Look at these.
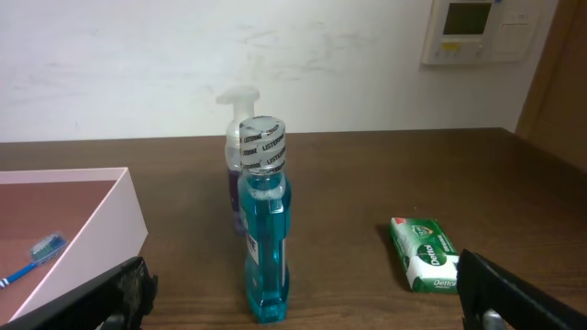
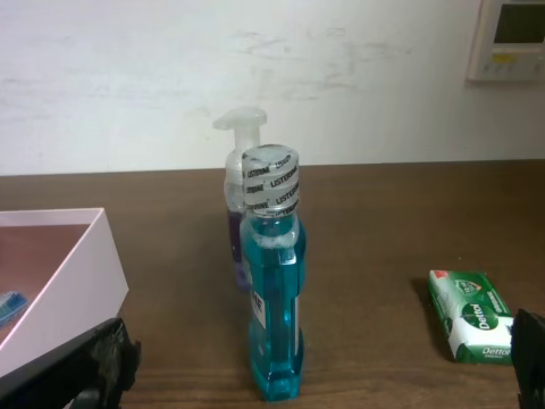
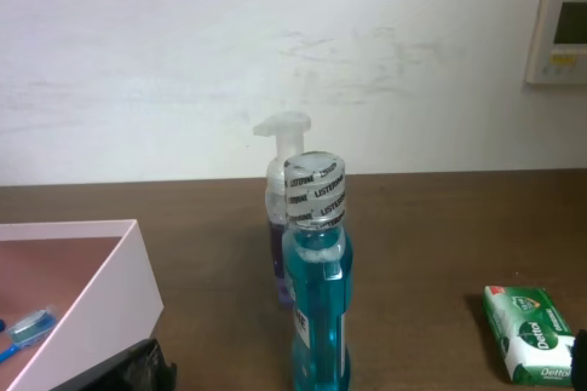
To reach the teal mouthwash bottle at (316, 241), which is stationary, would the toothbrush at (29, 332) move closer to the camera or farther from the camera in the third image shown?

closer

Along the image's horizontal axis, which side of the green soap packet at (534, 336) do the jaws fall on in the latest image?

left

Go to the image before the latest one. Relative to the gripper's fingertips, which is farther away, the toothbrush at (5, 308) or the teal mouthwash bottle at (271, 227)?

toothbrush

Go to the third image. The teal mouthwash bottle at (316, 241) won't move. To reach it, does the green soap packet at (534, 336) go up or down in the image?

up

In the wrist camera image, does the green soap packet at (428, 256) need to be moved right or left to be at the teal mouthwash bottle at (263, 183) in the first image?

left

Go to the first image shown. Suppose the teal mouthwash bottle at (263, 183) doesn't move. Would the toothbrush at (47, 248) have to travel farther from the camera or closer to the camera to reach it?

closer

